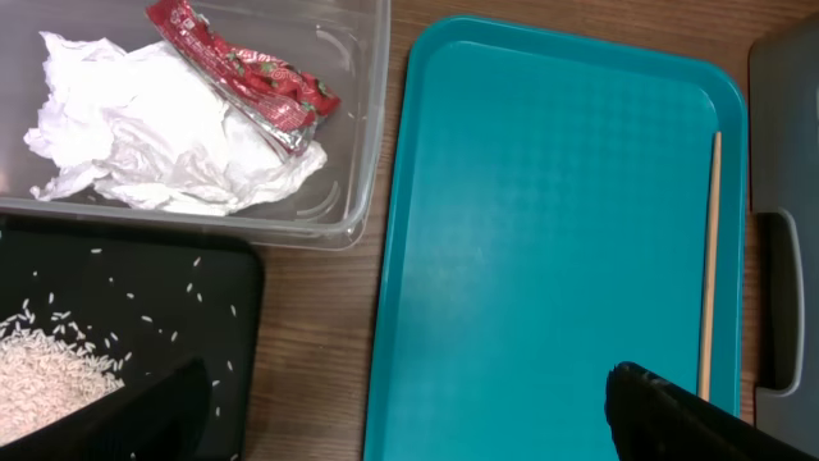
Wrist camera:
Move the end effector until it points at the tissue near (152,128) — how far in each direction, sideways and vertical? [meters] Round it. Answer: left: 0.18; up: 0.01
What forward distance along the gripper's pointing direction separates the fingertips from the tissue near (152,128)? [meters] Round it. Answer: 0.21
